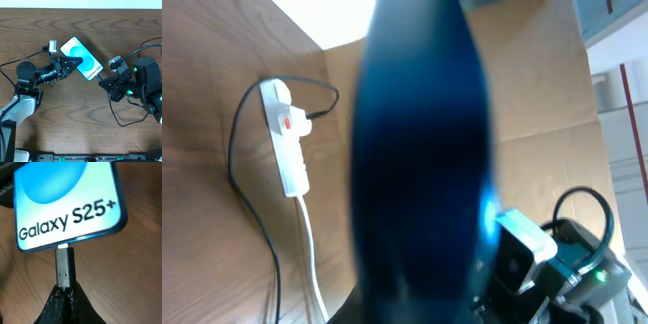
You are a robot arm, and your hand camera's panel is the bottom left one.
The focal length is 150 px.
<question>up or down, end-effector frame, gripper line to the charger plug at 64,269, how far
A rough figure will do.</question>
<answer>2 centimeters up</answer>
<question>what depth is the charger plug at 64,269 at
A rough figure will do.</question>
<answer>about 9 centimeters</answer>
